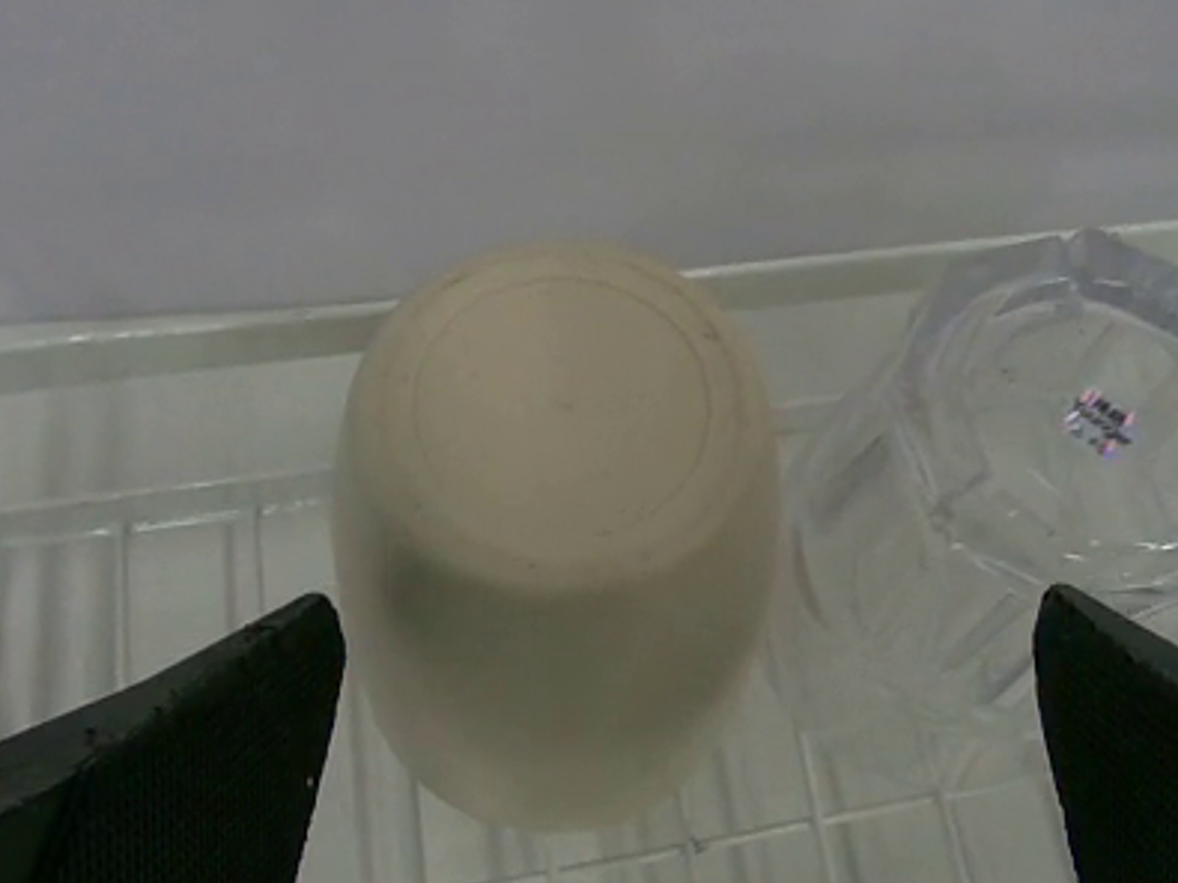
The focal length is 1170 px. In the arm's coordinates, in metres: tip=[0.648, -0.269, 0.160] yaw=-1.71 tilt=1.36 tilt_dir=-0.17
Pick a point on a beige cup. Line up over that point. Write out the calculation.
Beige cup: at (559, 466)
Going straight down, the gripper lands at: (677, 616)
Error right in the picture: about -0.016 m
Error up in the picture: about 0.014 m
Picture right, in the arm's axes = (cos(yaw), sin(yaw)) = (cos(-1.71), sin(-1.71)) = (-0.139, -0.990)
Picture up, in the arm's axes = (-sin(yaw), cos(yaw)) = (0.990, -0.139)
Move = error right * picture right + error up * picture up = -0.016 * (-0.139, -0.990) + 0.014 * (0.990, -0.139) = (0.016, 0.014) m
New position = tip + move = (0.648, -0.269) + (0.016, 0.014) = (0.664, -0.255) m
Distance to move = sqrt(0.016^2 + 0.014^2) = 0.021 m
Already lined up (within 0.02 m)? 0.021 >= 0.02, so no
